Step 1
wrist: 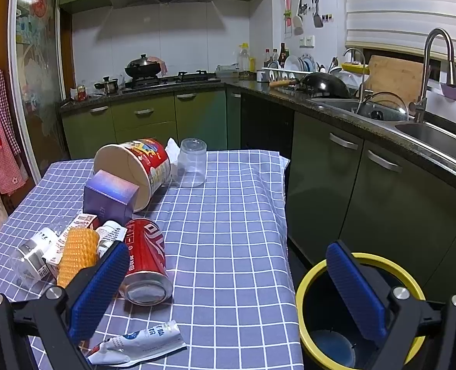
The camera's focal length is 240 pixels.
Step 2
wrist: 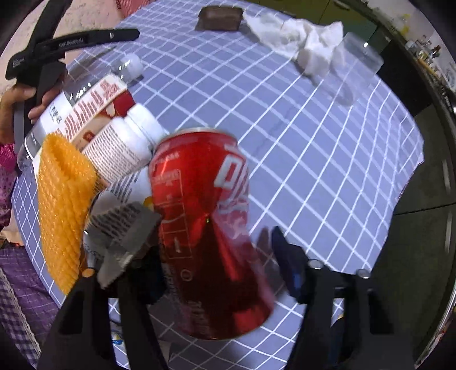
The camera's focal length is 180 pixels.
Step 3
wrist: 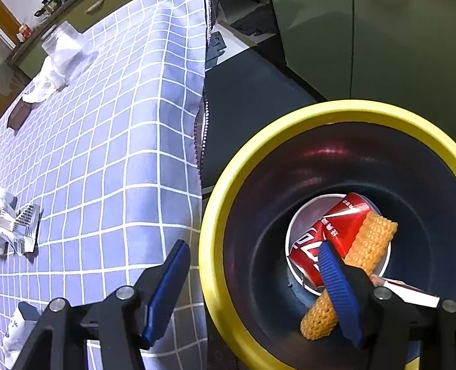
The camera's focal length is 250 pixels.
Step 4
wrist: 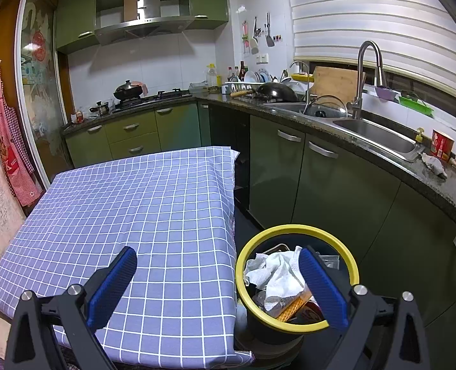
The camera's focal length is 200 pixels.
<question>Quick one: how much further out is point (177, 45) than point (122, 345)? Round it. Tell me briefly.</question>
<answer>by 5 feet</answer>
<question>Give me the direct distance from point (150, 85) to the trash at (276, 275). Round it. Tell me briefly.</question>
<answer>About 7 feet, straight-line.</answer>
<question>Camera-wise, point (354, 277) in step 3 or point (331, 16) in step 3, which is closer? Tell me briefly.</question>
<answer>Point (354, 277) in step 3, it seems.</answer>
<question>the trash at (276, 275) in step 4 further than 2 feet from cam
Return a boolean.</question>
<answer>false</answer>
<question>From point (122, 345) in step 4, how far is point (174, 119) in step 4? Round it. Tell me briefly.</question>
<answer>Best guess: 6 feet.</answer>
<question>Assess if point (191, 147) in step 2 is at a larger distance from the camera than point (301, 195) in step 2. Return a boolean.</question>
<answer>false</answer>
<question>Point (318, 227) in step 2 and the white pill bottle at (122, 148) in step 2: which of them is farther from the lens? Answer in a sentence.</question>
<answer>Point (318, 227) in step 2 is more distant.</answer>
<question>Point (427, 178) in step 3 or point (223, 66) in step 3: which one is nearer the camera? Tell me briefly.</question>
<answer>Point (427, 178) in step 3, by the look of it.</answer>
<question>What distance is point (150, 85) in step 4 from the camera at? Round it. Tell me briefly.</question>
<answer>Somewhere near 6 feet.</answer>
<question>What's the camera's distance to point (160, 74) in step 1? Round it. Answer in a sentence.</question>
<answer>That's 6 feet.</answer>
